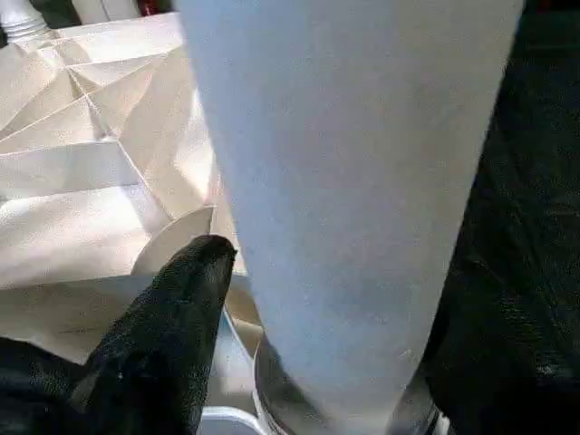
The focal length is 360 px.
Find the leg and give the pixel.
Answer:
(343, 181)

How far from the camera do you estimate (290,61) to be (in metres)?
0.043
